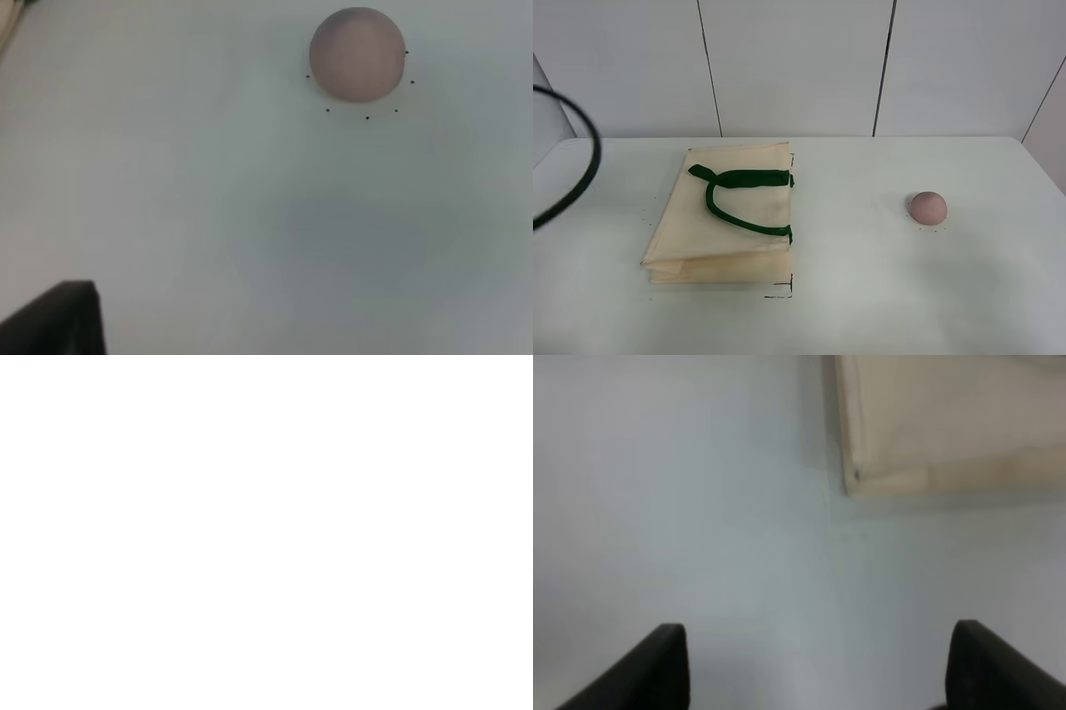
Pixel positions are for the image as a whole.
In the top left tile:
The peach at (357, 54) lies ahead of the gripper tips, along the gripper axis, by 34 cm.
